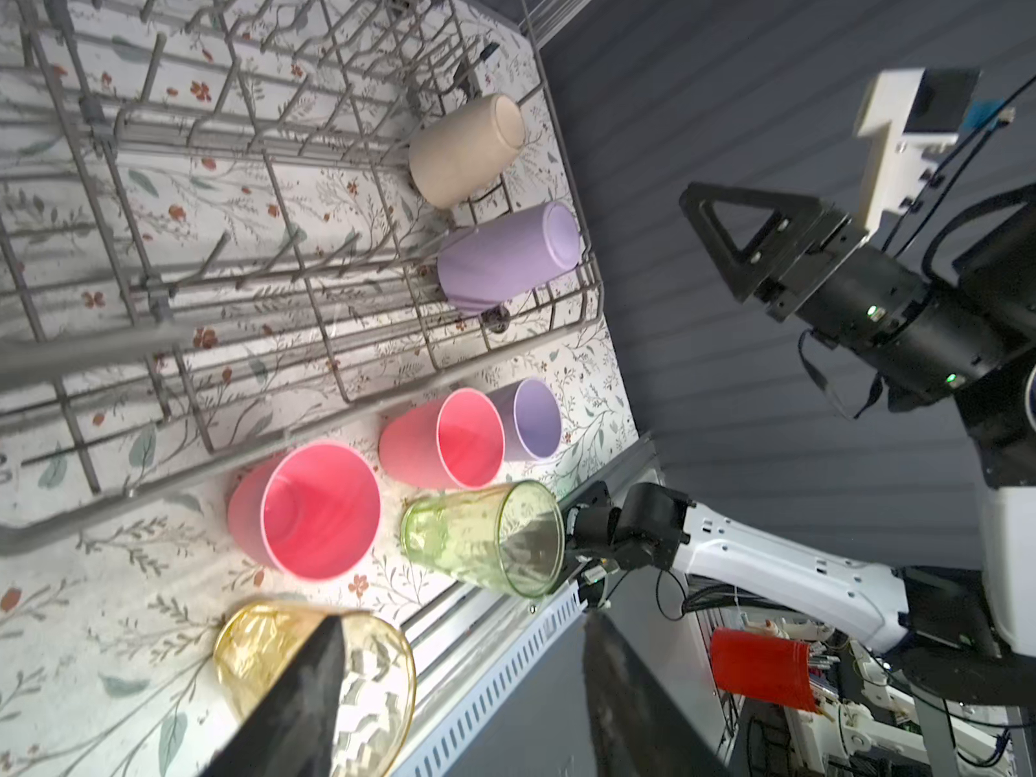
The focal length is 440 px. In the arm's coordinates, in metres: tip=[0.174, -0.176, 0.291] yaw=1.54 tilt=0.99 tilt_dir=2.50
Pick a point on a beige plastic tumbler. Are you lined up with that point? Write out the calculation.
Beige plastic tumbler: at (465, 149)
Where the gripper would land if lowered straight down: (182, 566)
Offset right in the picture ≈ 0.160 m
Offset up in the picture ≈ 0.345 m
Picture right, in the arm's axes = (cos(yaw), sin(yaw)) = (cos(1.54), sin(1.54)) = (0.031, 1.000)
Picture up, in the arm's axes = (-sin(yaw), cos(yaw)) = (-1.000, 0.031)
Move = offset right · picture right + offset up · picture up = 0.160 · (0.031, 1.000) + 0.345 · (-1.000, 0.031) = (-0.340, 0.171) m
Goal = tip + move = (0.174, -0.176) + (-0.340, 0.171) = (-0.166, -0.005) m
Length of the move = √((-0.340)² + 0.171²) = 0.381 m
Lined up (within 0.02 m)? 0.381 ≥ 0.02, so no
